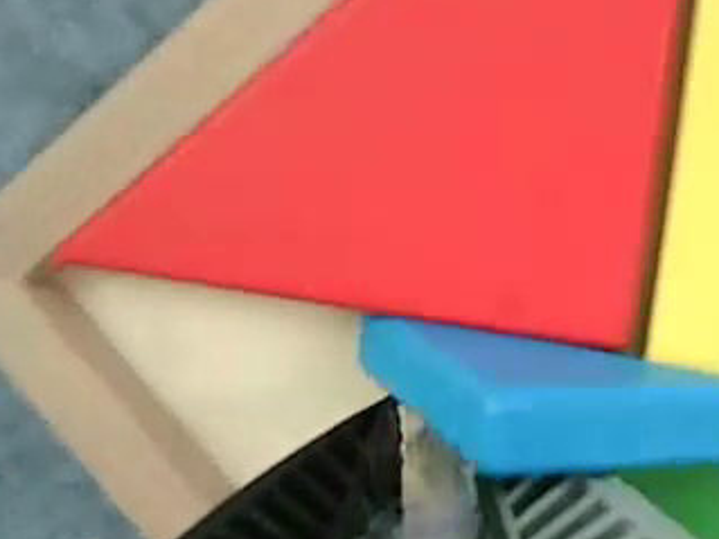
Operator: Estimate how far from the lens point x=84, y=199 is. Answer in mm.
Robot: 128
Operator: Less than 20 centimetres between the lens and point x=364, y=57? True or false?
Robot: true
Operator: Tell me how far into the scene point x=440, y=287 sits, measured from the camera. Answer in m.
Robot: 0.117
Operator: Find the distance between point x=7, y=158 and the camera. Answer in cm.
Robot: 13.7
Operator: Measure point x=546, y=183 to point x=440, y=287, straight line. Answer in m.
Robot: 0.017
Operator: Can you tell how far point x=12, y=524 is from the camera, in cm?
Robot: 14.7
